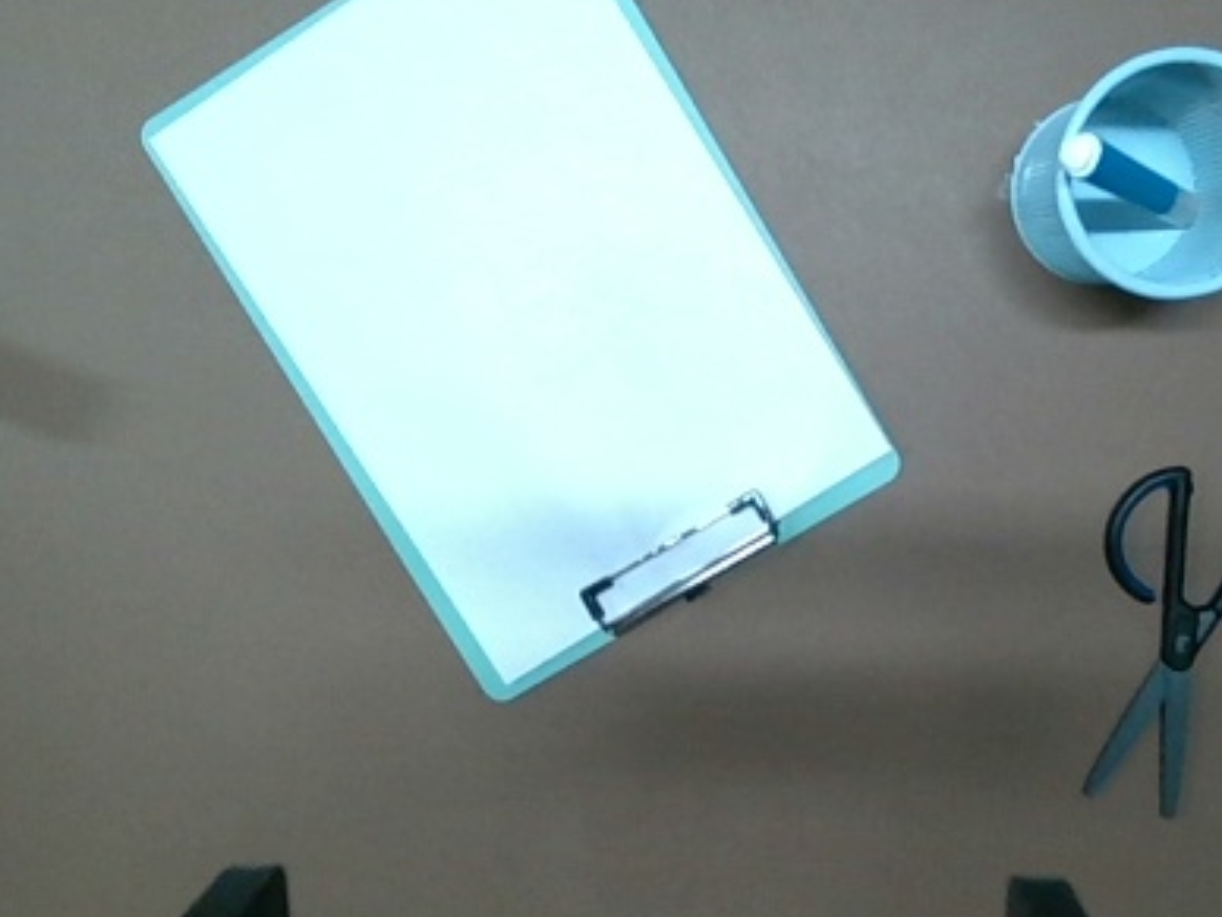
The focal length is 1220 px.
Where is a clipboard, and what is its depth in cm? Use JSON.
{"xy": [467, 203], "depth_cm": 54.6}
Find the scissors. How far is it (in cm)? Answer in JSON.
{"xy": [1188, 622], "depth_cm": 55.3}
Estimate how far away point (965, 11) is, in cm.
52.9
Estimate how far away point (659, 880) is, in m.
0.582
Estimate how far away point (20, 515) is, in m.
0.572
